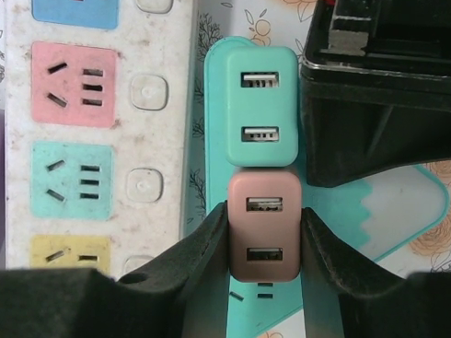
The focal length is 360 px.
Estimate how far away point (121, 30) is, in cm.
15.4
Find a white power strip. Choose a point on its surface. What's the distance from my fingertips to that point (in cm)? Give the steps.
Where the fingertips would meet: pixel (267, 213), depth ≈ 14.9 cm
White power strip: pixel (105, 113), depth ≈ 15.8 cm
Forward = object depth − fingertip depth = 15.8 − 14.9 = 0.9 cm
Right of the fingertips ≈ -7.1 cm
Down from the fingertips ≈ -4.3 cm
Distance = √(forward² + right² + down²) = √(0.9² + (-7.1)² + (-4.3)²) = 8.3 cm
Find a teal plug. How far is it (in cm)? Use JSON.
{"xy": [262, 109], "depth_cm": 12.1}
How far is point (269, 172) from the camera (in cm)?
12.4
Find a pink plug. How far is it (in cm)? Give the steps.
Pixel: (262, 240)
Edge pixels: (264, 169), (264, 282)
Size in pixels = 282 − 169 = 113 px
Physical size ≈ 4.0 cm
Distance from the camera = focal length × physical size / size in pixels = 360 × 4.0 / 113 = 12.7 cm
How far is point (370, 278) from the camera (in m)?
0.076
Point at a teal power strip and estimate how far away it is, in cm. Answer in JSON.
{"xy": [408, 215], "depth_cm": 17.2}
